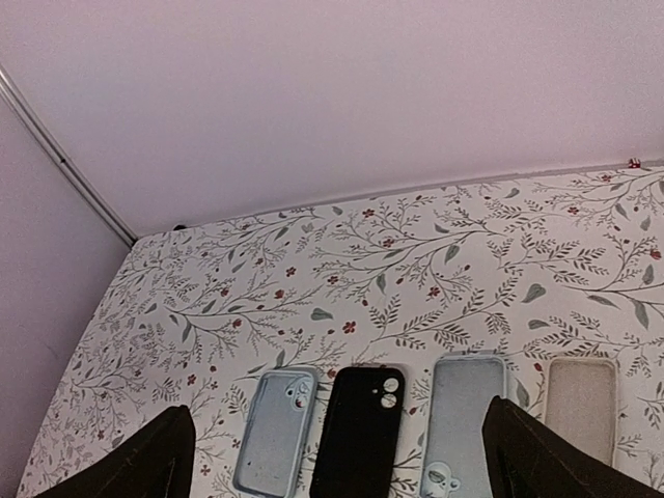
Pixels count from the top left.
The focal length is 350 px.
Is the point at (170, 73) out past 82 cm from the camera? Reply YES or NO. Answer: NO
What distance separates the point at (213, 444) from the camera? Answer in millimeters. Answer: 363
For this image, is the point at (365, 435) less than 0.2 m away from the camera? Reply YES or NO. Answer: NO
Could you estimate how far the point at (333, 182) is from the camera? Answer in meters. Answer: 0.585
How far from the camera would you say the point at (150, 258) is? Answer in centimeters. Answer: 70.5
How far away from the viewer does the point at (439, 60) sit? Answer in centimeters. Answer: 39.5
